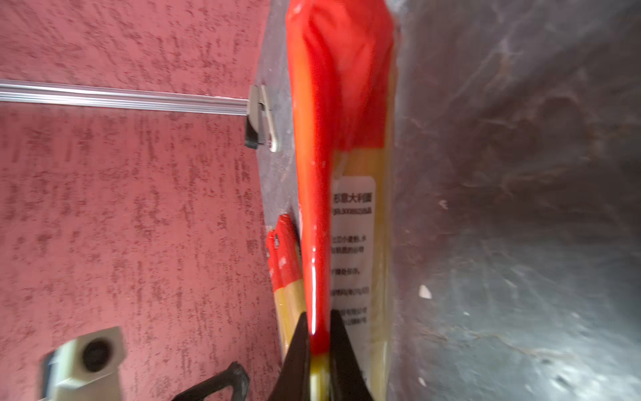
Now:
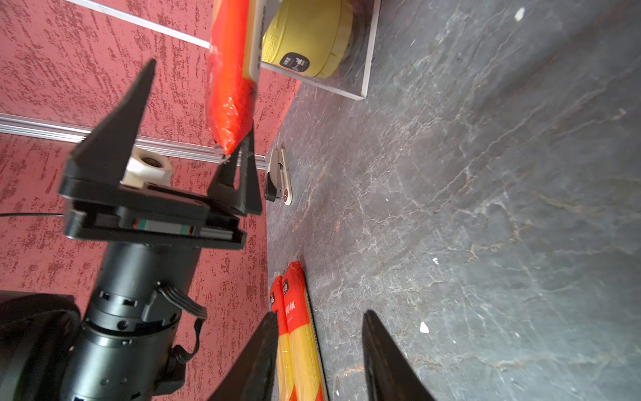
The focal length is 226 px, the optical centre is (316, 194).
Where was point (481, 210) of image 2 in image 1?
[526, 114]
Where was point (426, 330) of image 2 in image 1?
[427, 295]
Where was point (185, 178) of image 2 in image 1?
[165, 133]
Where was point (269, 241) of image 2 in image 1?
[263, 194]
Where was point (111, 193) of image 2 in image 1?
moved
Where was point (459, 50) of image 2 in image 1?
out of view
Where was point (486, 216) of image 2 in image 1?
[535, 124]
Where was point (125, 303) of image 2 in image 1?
out of view
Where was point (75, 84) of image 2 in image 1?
out of view
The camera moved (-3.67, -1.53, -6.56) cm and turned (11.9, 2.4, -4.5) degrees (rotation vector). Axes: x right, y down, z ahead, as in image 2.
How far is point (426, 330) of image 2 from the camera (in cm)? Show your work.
In image 1: (427, 295)
Lens distortion: small, but non-square pixels can throw off triangulation
Estimated depth ~ 20.3 cm
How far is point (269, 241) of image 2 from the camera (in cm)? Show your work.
In image 1: (263, 194)
Lens distortion: small
Corrected for the turn = (263, 194) rotated by (-11.9, -2.4, 4.5) degrees = (250, 237)
Disparity in x = 250 - 269 = -19 px
Pixels from centre = 250 - 316 = -66 px
Depth = (focal length * move right - pixels from centre * move ahead) / disparity = (226 * (-3.67) - (-66) * (-6.56)) / (-19) = (-829.42 - 432.96) / (-19) = -1262.38 / (-19) = 66.4 cm
